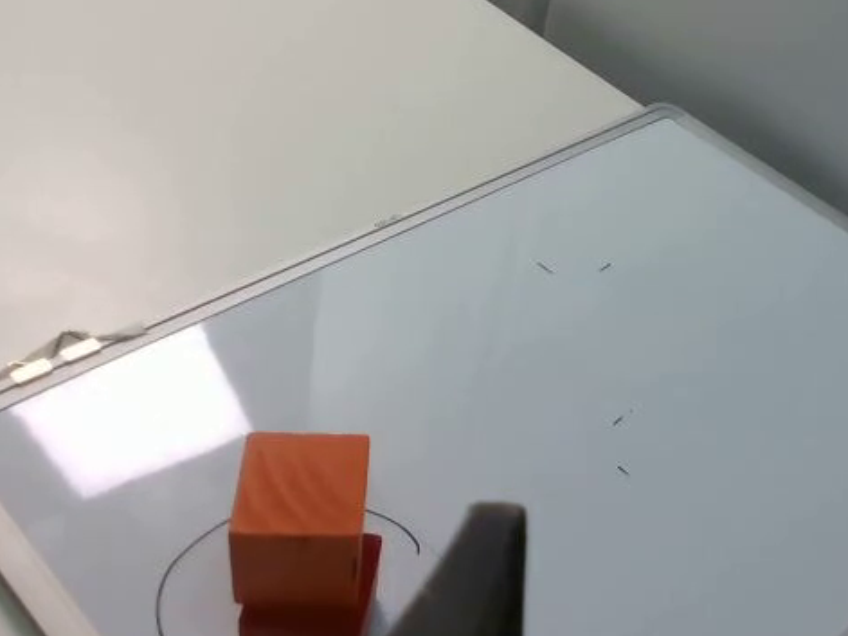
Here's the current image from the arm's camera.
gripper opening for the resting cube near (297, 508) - 48 mm.
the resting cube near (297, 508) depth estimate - 423 mm.
